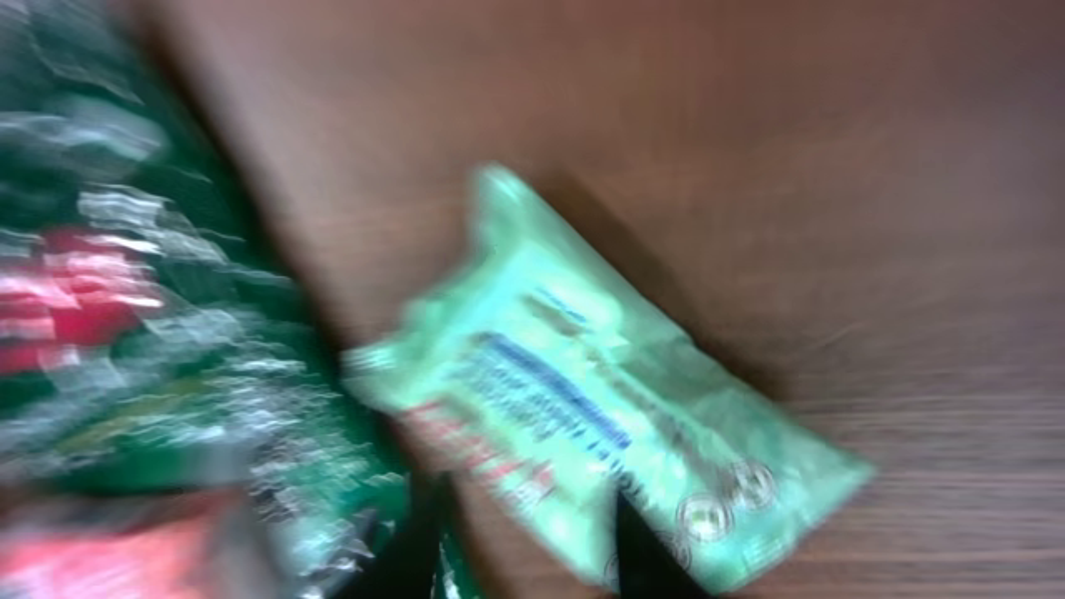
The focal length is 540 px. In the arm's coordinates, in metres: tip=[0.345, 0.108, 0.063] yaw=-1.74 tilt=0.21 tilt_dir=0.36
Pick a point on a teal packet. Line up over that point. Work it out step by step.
Teal packet: pixel (538, 371)
Going straight down, the gripper lands at: (546, 396)
Offset right in the picture ≈ -0.002 m
Offset up in the picture ≈ 0.006 m
Picture right, in the arm's axes = (cos(yaw), sin(yaw)) = (cos(-1.74), sin(-1.74)) = (-0.168, -0.986)
Picture up, in the arm's axes = (-sin(yaw), cos(yaw)) = (0.986, -0.168)
Move = offset right × picture right + offset up × picture up = -0.002 × (-0.168, -0.986) + 0.006 × (0.986, -0.168) = (0.006, 0.001) m
Goal = tip + move = (0.345, 0.108) + (0.006, 0.001) = (0.351, 0.109) m
Distance to move = √(0.006² + 0.001²) = 0.006 m
Lined up before moving (within 0.02 m)? 0.006 < 0.02, so yes
